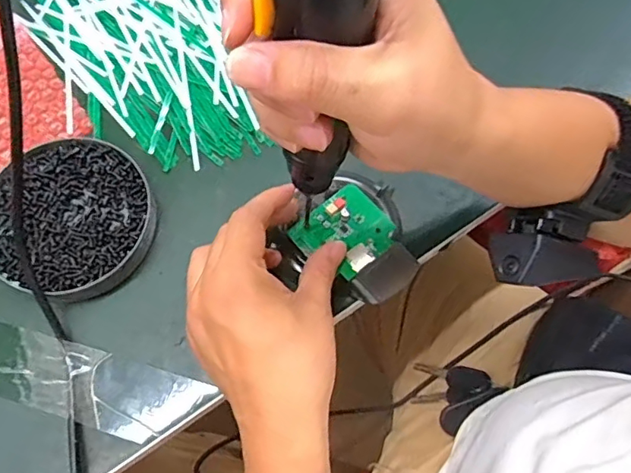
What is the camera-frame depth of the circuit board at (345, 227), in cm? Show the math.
Edge pixels: (307, 257), (374, 202)
Real size across the line of sight ≈ 5.8 cm
Apparent size = √((374 - 307)² + (257 - 202)²) = 87 px
Focal length ≈ 530 px
Depth = focal length × real size / apparent size = 530 × 5.8 / 87 = 35.3 cm
